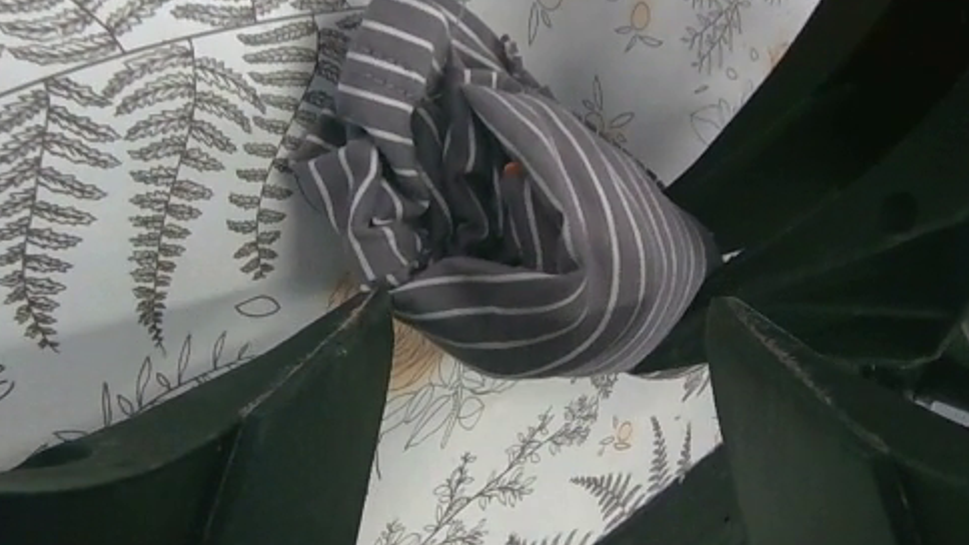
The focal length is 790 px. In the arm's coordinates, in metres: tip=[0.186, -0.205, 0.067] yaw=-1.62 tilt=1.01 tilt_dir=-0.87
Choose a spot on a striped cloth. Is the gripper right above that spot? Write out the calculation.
Striped cloth: pixel (519, 239)
Where the gripper would land: (547, 312)
Error right in the picture ~ 0.004 m
Error up in the picture ~ 0.011 m
Picture right, in the arm's axes = (cos(yaw), sin(yaw)) = (cos(-1.62), sin(-1.62)) = (-0.049, -0.999)
Picture up, in the arm's axes = (-sin(yaw), cos(yaw)) = (0.999, -0.049)
Move = error right * picture right + error up * picture up = 0.004 * (-0.049, -0.999) + 0.011 * (0.999, -0.049) = (0.011, -0.005) m
Target = tip + move = (0.186, -0.205) + (0.011, -0.005) = (0.197, -0.210) m
Length of the move = sqrt(0.011**2 + (-0.005)**2) = 0.012 m
Lined up (within 0.02 m)? 0.012 < 0.02, so yes
